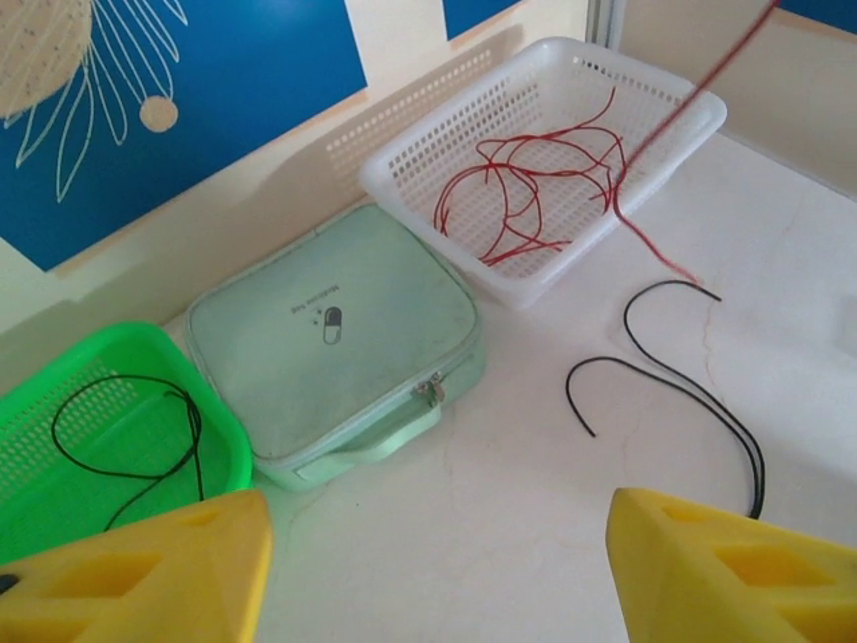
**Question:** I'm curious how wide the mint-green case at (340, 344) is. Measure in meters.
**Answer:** 0.240 m

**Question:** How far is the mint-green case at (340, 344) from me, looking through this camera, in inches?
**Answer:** 19.5 in

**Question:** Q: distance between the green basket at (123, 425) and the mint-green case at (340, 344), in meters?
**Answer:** 0.280 m

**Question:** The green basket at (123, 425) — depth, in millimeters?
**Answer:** 574 mm

